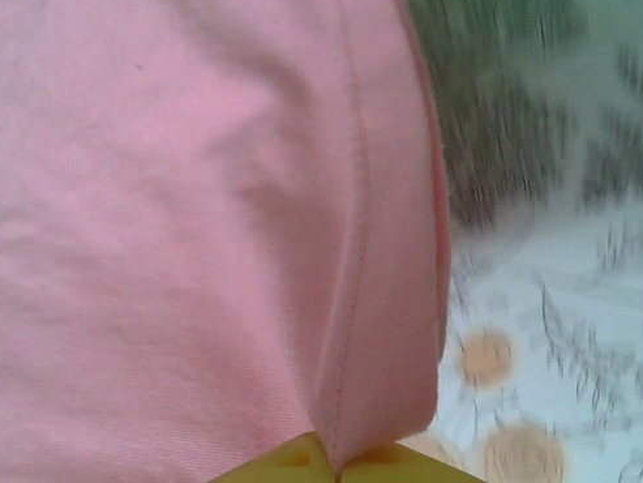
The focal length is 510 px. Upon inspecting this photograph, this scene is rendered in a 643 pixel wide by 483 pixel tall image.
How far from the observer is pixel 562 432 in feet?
0.57

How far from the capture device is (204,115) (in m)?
0.21

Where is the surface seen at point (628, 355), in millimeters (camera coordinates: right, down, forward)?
(103, 38, 167)

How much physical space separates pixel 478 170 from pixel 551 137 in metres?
0.03

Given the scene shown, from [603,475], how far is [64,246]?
24.7 centimetres

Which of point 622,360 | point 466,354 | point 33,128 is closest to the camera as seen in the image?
point 622,360

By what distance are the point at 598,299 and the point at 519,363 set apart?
3.5 centimetres

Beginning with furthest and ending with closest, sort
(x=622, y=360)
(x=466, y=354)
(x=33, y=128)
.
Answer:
(x=33, y=128), (x=466, y=354), (x=622, y=360)

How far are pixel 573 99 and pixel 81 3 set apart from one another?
0.22 meters

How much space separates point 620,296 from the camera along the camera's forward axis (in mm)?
169

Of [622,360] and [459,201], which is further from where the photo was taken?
[459,201]

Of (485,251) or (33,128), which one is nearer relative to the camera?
(485,251)

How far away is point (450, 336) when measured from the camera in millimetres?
191

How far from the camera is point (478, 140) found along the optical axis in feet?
0.63

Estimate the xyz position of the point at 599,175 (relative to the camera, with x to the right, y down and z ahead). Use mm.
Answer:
(96, -23, 175)

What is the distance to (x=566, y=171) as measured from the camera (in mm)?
179

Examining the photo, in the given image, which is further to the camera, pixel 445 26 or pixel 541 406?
pixel 445 26

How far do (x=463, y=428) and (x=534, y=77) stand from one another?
132 mm

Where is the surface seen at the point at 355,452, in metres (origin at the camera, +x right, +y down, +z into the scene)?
(0.005, 0.034, 0.080)

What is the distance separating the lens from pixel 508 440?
180mm

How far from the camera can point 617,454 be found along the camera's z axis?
165 mm

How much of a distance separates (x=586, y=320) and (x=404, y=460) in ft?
0.41

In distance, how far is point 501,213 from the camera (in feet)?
0.61
